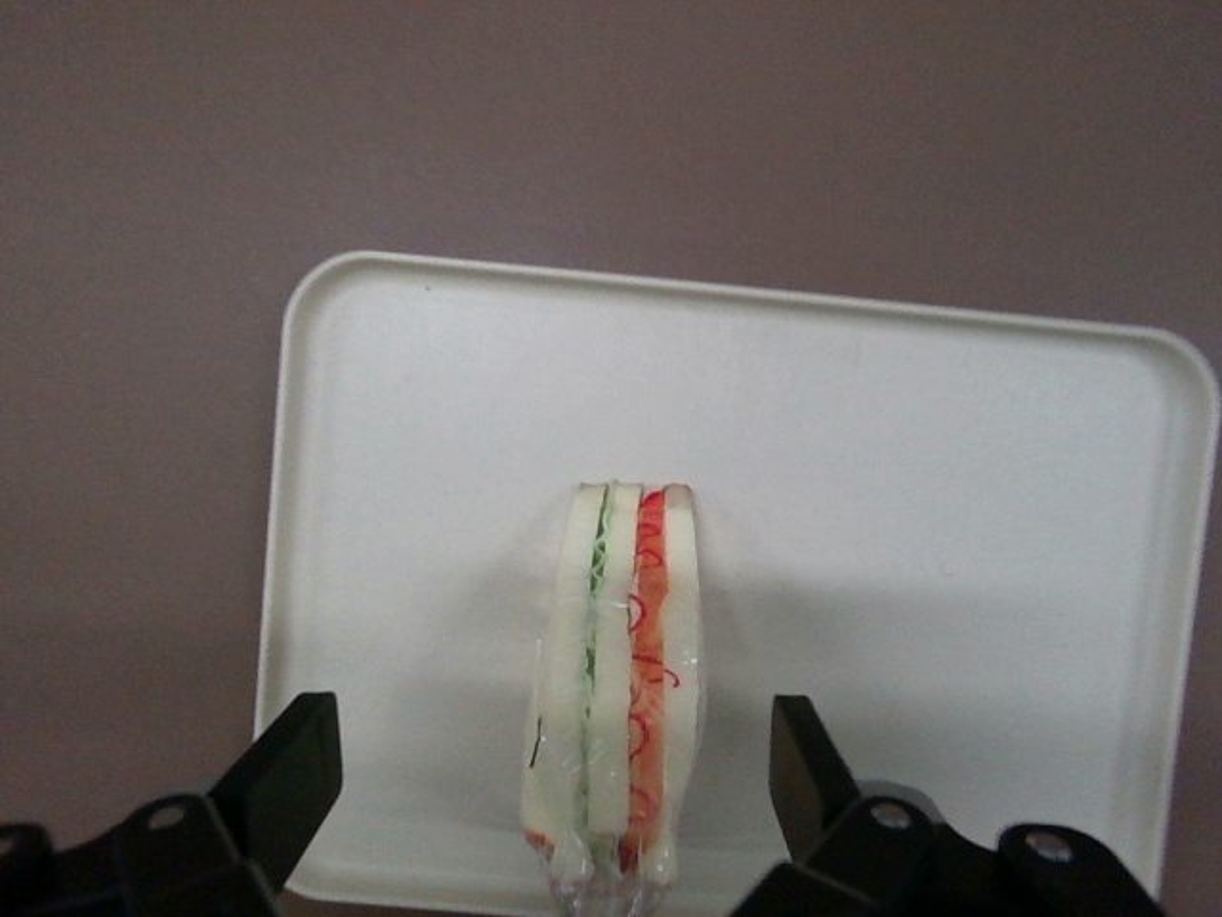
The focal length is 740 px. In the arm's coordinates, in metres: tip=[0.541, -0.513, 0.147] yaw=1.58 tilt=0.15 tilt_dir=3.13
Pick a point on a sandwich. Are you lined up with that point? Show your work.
Sandwich: at (623, 667)
Where the gripper would land: (579, 611)
Gap right in the picture ≈ 0.015 m
Gap up in the picture ≈ -0.016 m
Picture right, in the arm's axes = (cos(yaw), sin(yaw)) = (cos(1.58), sin(1.58)) = (-0.009, 1.000)
Picture up, in the arm's axes = (-sin(yaw), cos(yaw)) = (-1.000, -0.009)
Move = gap right × picture right + gap up × picture up = 0.015 × (-0.009, 1.000) + (-0.016) × (-1.000, -0.009) = (0.016, 0.015) m
Target = tip + move = (0.541, -0.513) + (0.016, 0.015) = (0.557, -0.498) m
Length of the move = √(0.016² + 0.015²) = 0.022 m
Lined up (within 0.02 m)? 0.022 ≥ 0.02, so no
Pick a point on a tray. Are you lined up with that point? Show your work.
Tray: at (957, 480)
Where the gripper would land: (579, 611)
Gap right in the picture ≈ 0.157 m
Gap up in the picture ≈ 0.043 m
Picture right, in the arm's axes = (cos(yaw), sin(yaw)) = (cos(1.58), sin(1.58)) = (-0.009, 1.000)
Picture up, in the arm's axes = (-sin(yaw), cos(yaw)) = (-1.000, -0.009)
Move = gap right × picture right + gap up × picture up = 0.157 × (-0.009, 1.000) + 0.043 × (-1.000, -0.009) = (-0.044, 0.157) m
Target = tip + move = (0.541, -0.513) + (-0.044, 0.157) = (0.497, -0.356) m
Length of the move = √((-0.044)² + 0.157²) = 0.163 m
Lined up (within 0.02 m)? 0.163 ≥ 0.02, so no
